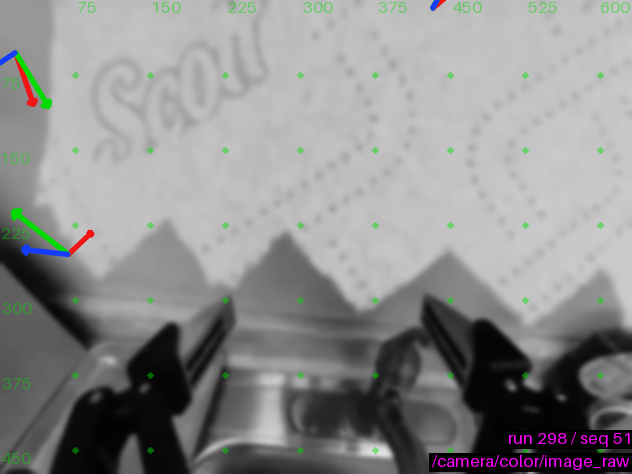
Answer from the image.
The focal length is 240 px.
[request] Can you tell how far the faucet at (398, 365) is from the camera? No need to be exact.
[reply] About 26 cm.
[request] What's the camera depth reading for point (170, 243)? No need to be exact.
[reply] About 32 cm.
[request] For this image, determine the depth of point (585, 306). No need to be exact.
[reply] It's 35 cm away.
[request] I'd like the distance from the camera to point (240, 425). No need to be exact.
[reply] Its depth is about 35 cm.
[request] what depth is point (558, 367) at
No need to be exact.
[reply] That's 39 cm.
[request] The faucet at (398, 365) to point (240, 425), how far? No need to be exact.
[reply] It comes to 27 cm.
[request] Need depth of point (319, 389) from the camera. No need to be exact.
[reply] Point (319, 389) sits about 40 cm away.
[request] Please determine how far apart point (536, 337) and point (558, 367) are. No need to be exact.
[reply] Somewhere around 6 cm.
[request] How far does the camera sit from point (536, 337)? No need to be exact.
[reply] It's about 40 cm away.
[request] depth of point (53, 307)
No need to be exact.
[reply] About 39 cm.
